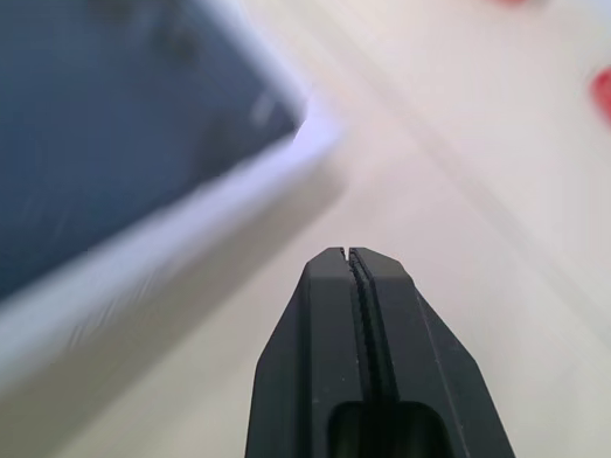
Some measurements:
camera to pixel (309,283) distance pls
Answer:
around 75 millimetres
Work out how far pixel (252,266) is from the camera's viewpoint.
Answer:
around 154 millimetres
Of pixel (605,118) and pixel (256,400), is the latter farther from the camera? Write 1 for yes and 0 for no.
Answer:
0
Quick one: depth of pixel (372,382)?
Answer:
around 63 millimetres
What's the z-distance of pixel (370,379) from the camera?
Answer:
around 64 millimetres
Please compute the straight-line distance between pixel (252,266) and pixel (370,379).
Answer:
around 94 millimetres
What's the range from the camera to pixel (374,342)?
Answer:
around 66 millimetres
